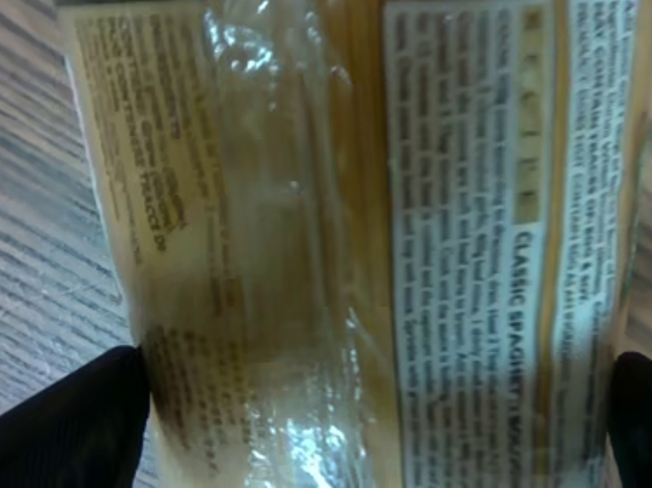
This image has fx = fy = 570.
Relative to where the jaws point in the wrist view, the long pasta pack is 5.9 centimetres up.
In camera coordinates, the long pasta pack has a depth of 6.4 centimetres.
